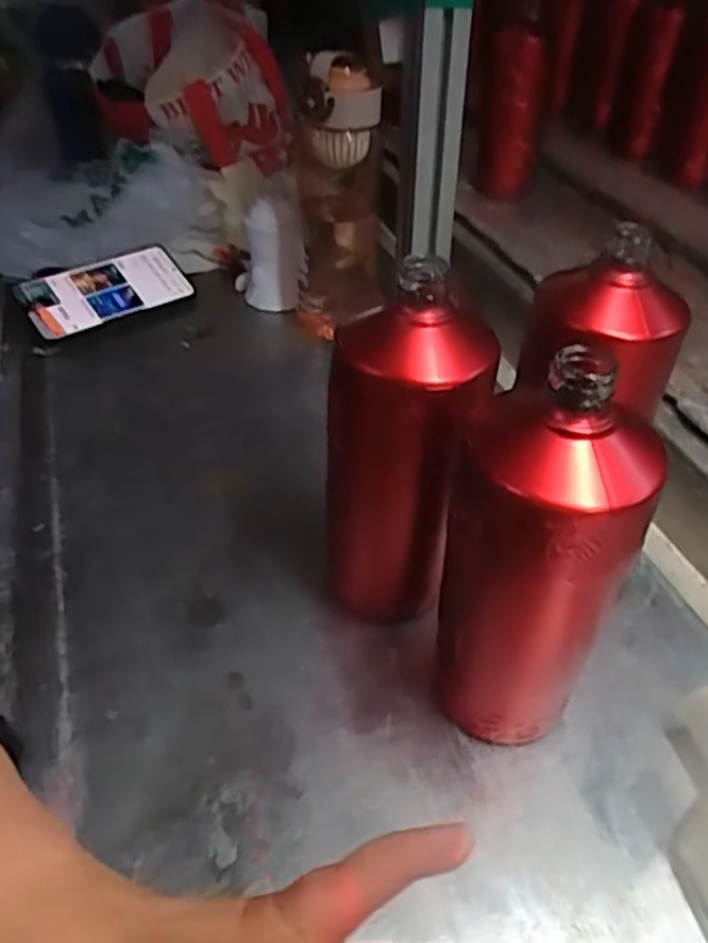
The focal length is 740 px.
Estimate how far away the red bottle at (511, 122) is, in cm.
94.6
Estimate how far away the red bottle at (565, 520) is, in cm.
33.6
